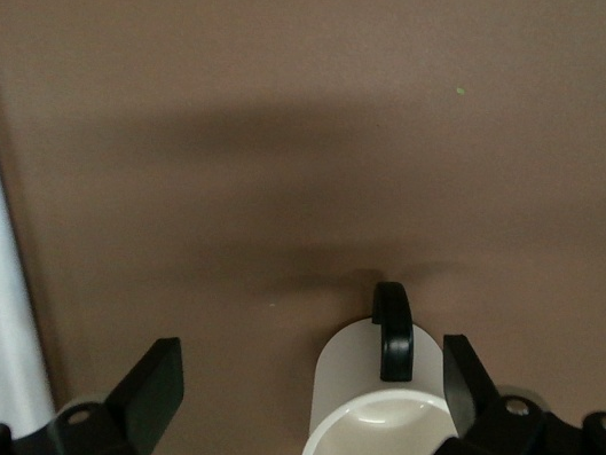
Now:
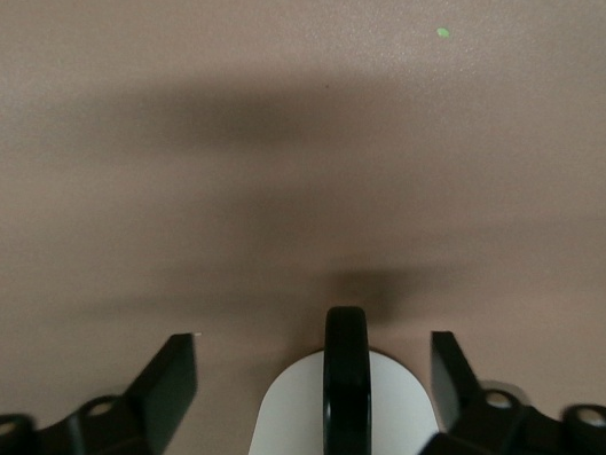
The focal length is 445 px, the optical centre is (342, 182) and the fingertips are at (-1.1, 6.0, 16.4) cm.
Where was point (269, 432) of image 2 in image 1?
[327, 385]
